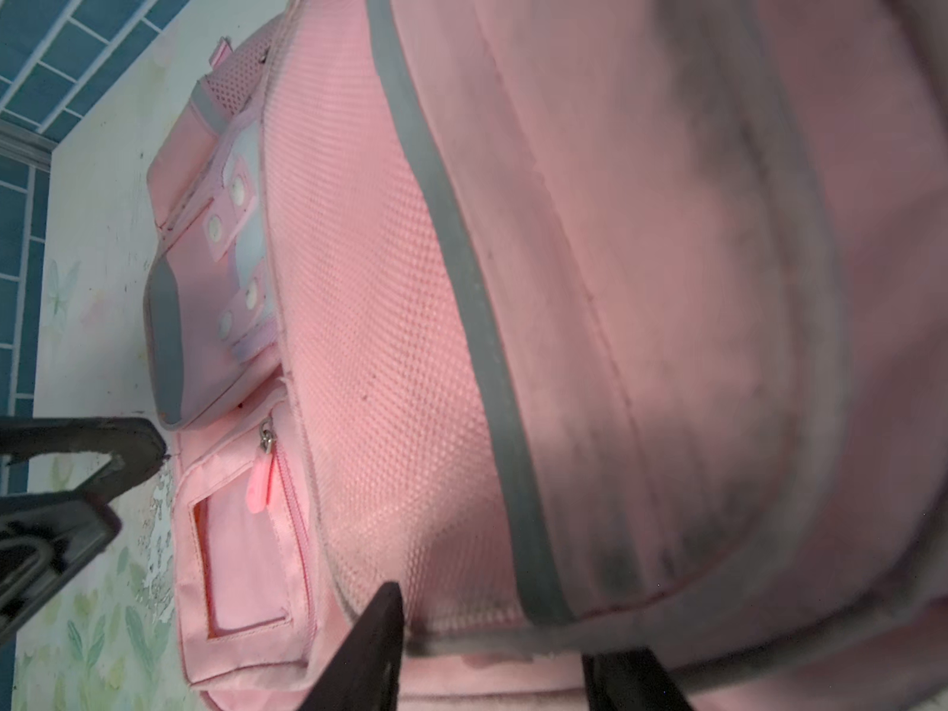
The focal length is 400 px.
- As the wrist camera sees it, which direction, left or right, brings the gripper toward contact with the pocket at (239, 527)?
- Left.
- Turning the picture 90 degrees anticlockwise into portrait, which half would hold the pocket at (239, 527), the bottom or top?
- Bottom.
